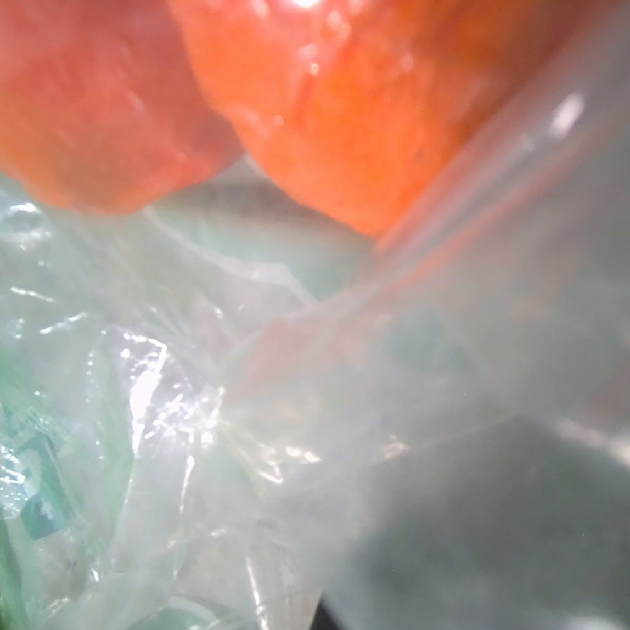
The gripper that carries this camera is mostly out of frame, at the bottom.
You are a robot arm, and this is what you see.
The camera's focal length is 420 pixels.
> How much more forward travel do the fingers need to be level with the zip-top bag @ (132, 408)? Roughly is fine.
The forward distance from the fingertips along the gripper's pointing direction to the zip-top bag @ (132, 408) is 0.04m.
> alignment move for the zip-top bag @ (132, 408)? Roughly is fine.
The gripper is lined up with the zip-top bag @ (132, 408) once it moves 0.06m to the left and 0.02m up.
